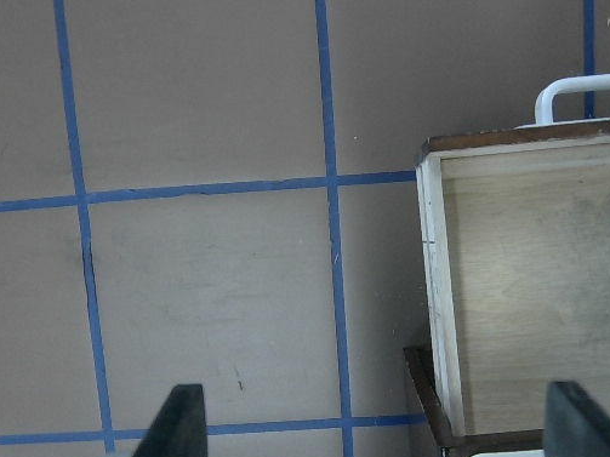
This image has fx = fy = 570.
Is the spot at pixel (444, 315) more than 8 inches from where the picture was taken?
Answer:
Yes
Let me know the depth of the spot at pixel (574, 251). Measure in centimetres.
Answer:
I'd estimate 40.6 centimetres.
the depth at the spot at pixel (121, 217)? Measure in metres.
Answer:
Estimated at 0.551 metres.
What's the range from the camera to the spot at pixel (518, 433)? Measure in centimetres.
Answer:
Around 33.8 centimetres.
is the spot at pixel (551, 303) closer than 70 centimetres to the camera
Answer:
Yes
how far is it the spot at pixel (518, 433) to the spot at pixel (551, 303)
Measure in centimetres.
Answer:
11.0 centimetres or so.
